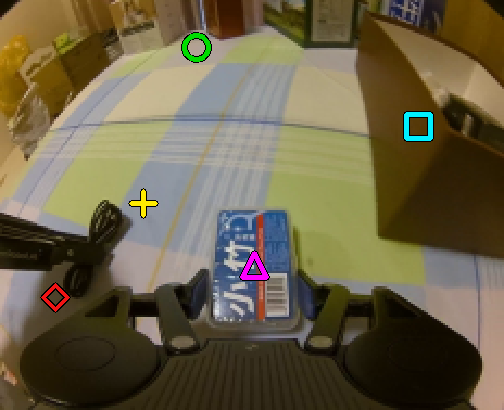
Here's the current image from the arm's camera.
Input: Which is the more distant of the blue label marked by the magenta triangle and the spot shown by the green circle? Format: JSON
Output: {"result": "spot shown by the green circle"}
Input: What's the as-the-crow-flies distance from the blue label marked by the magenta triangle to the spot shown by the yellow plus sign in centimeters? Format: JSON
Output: {"result_cm": 14.6}
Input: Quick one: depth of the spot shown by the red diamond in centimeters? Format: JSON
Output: {"result_cm": 16.9}
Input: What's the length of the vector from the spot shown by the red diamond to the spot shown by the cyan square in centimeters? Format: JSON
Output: {"result_cm": 33.8}
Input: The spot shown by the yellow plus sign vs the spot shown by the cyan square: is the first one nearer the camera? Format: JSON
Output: {"result": false}
